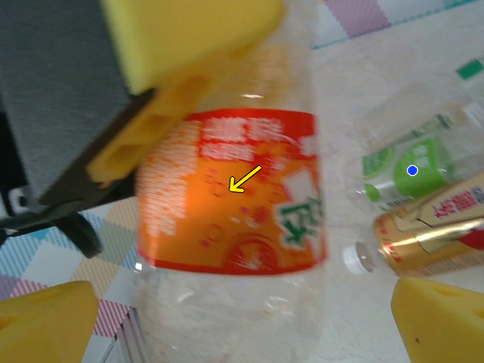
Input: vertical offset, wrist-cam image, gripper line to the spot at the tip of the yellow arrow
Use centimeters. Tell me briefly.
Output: You need 4.0 centimetres up.
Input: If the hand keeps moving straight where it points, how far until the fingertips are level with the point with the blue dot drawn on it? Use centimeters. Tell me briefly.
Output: Roughly 19.4 centimetres.
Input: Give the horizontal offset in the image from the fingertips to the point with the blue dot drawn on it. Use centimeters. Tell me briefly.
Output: Roughly 16.6 centimetres to the right.
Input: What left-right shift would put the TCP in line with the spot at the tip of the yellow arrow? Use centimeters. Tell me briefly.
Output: About 0.3 centimetres to the left, I think.
